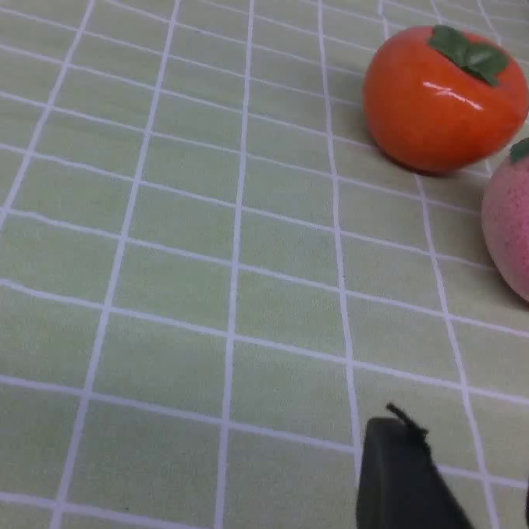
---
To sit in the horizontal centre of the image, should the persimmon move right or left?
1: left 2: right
1
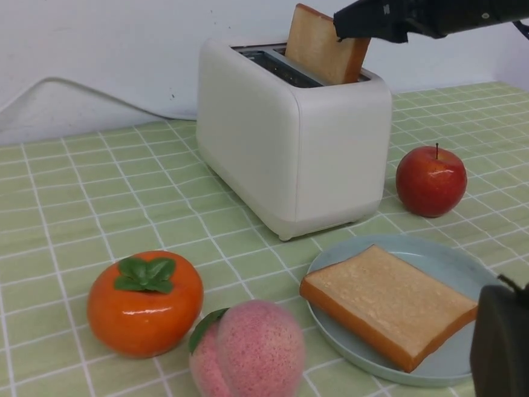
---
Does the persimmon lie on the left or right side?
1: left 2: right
1
